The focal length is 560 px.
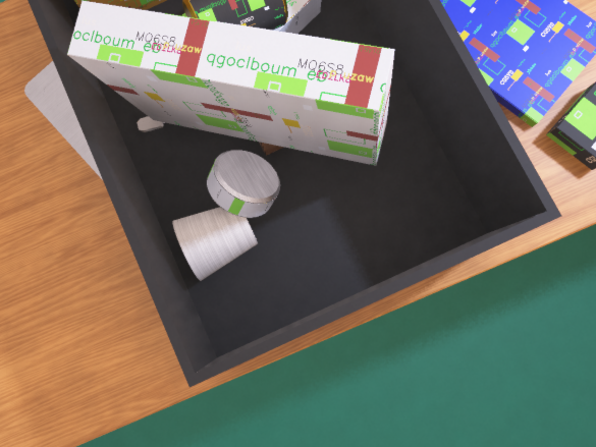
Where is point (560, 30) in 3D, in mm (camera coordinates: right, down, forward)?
(342, -253, 758)

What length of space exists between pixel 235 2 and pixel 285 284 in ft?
1.14

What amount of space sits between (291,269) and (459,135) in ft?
0.86

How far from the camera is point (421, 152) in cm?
74.6

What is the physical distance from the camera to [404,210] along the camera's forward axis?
28.89 inches

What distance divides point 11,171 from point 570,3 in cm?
78.3

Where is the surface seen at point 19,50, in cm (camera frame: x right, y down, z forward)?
(-39.8, -24.8, 76.4)

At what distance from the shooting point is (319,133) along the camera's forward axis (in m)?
0.60

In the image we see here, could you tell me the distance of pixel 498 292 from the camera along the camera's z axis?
1.56 m

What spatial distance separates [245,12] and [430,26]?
0.681ft

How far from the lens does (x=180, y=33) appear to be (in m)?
0.50

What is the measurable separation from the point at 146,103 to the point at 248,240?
20.3 centimetres

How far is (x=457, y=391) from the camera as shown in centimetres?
151.7

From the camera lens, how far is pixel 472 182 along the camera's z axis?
2.309ft

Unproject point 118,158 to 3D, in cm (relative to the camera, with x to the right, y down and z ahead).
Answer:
(-21.4, -7.8, 64.7)

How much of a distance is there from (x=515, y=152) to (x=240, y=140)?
0.34 meters

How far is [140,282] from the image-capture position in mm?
718

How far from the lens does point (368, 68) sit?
0.48m
